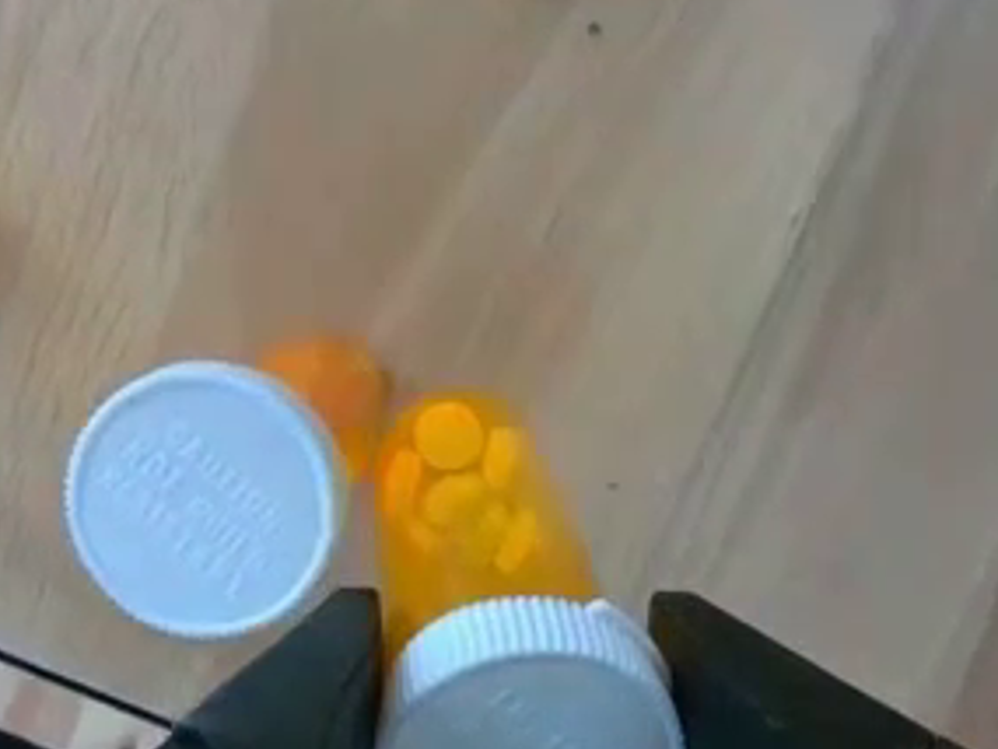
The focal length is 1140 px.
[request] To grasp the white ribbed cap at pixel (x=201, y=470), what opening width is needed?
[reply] 2.7cm
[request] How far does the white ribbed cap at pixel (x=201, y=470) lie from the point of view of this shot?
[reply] About 10.7cm.
